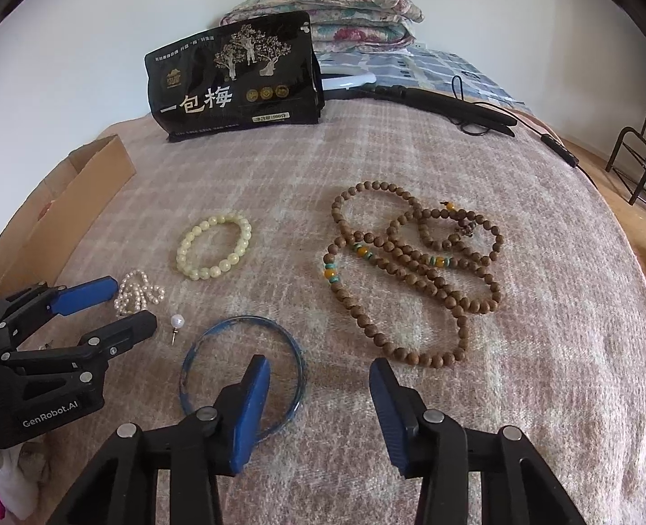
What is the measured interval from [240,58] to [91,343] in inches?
13.01

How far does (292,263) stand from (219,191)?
0.117m

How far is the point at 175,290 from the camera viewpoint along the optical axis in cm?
16.6

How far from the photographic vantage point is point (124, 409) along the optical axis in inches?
4.52

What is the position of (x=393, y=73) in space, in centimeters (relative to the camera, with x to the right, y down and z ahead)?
(17.8, -47.8, 56.1)

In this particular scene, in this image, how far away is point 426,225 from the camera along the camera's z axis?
18.1 centimetres

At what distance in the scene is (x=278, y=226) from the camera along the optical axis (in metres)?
0.193

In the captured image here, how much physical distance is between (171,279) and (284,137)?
0.201m

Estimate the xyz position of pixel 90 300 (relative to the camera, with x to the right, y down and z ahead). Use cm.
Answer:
(-17.1, 2.3, 15.0)

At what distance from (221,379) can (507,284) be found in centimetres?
17.8

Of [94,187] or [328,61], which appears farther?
[328,61]

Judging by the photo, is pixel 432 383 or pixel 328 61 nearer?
pixel 432 383

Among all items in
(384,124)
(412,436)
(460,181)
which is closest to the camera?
(412,436)

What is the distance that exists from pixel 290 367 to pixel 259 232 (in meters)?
0.100

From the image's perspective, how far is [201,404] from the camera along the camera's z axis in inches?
4.68

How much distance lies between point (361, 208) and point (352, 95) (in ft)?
0.908

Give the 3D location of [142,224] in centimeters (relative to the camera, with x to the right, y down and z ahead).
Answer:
(-16.8, -4.0, 21.9)

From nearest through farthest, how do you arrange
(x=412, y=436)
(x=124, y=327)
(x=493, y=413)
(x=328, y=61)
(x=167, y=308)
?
1. (x=412, y=436)
2. (x=493, y=413)
3. (x=124, y=327)
4. (x=167, y=308)
5. (x=328, y=61)

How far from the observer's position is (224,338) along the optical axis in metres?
0.142

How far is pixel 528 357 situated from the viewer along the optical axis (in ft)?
0.386

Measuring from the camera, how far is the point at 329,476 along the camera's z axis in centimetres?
9.5

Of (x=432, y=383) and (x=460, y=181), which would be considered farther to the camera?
(x=460, y=181)

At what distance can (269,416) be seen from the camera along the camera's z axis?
0.115m
